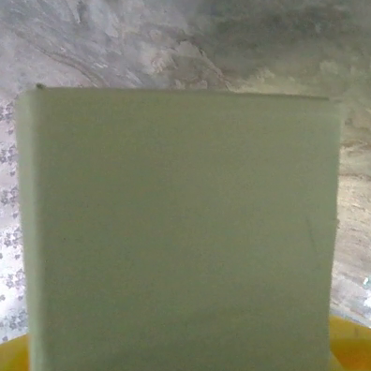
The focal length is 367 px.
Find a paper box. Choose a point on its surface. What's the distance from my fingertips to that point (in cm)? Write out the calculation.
Where the fingertips would meet: at (200, 323), depth ≈ 9.3 cm
Paper box: at (177, 242), depth ≈ 5.1 cm
Ahead = object depth - fingertip depth = 5.1 - 9.3 = -4.2 cm
Right of the fingertips ≈ -0.4 cm
Down from the fingertips ≈ -2.7 cm
Distance = √(ahead² + right² + down²) = √((-4.2)² + (-0.4)² + (-2.7)²) = 5.0 cm
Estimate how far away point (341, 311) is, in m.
0.363
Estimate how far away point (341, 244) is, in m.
0.184
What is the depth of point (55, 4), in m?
0.158
